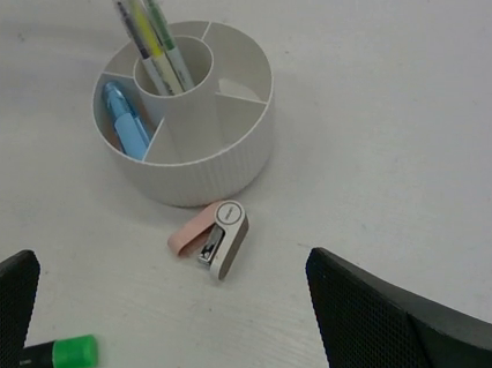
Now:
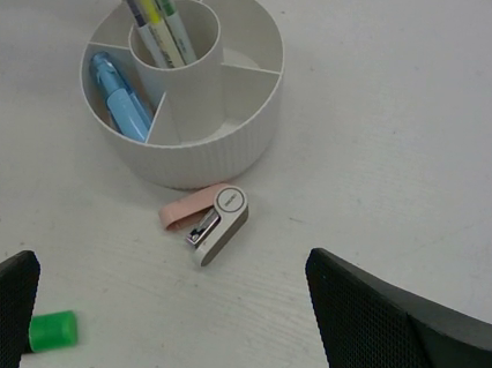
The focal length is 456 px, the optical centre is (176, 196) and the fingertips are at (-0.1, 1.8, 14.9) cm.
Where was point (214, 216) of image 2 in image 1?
[219, 231]
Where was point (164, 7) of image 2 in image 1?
[165, 42]
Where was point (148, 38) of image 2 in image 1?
[151, 69]
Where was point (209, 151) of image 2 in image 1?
[207, 169]
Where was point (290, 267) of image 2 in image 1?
[298, 289]
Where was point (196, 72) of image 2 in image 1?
[193, 98]
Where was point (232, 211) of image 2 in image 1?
[232, 223]
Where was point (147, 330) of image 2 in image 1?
[163, 352]
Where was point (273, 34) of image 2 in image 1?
[265, 66]
